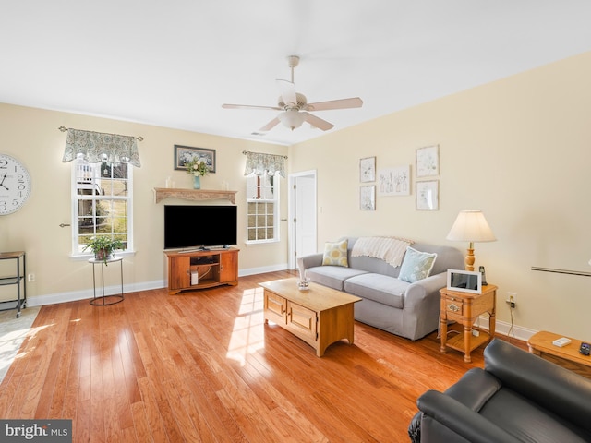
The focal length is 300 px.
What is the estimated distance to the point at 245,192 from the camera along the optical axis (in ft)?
19.2

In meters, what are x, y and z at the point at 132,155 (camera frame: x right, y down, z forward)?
(-2.52, -1.02, 4.63)

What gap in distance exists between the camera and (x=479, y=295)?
2693mm

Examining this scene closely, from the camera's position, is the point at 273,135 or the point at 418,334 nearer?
the point at 418,334

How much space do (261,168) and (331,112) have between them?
211 cm

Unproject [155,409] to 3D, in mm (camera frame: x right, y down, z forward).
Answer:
(-946, 1271, 2023)

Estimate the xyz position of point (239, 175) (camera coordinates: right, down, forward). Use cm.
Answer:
(-107, -88, 576)

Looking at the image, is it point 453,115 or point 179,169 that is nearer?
point 453,115

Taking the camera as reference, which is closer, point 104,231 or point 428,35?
point 428,35

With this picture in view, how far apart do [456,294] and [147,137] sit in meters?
4.82

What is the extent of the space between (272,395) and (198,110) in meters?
3.67

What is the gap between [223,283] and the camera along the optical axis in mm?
5129

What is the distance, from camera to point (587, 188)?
8.67 feet

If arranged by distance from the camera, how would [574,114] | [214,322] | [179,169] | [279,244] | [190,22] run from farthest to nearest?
[279,244], [179,169], [214,322], [574,114], [190,22]

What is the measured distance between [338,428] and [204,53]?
10.2 feet

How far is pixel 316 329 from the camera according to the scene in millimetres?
2779

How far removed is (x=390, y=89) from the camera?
346cm

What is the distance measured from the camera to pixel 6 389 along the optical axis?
2211mm

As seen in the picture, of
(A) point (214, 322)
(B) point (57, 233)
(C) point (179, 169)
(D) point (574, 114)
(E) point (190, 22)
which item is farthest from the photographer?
(C) point (179, 169)

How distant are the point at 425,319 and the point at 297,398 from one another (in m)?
1.63

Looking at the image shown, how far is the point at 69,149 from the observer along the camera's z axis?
4.17 metres

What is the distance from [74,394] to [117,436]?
2.20 ft

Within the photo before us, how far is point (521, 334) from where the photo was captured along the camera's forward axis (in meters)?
3.06
